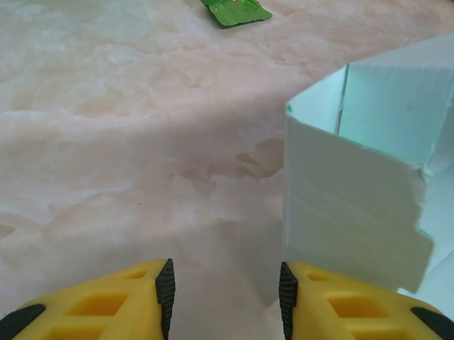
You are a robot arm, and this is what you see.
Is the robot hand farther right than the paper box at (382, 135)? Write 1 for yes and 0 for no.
0
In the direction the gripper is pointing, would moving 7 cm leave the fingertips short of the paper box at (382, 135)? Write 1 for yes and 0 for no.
0
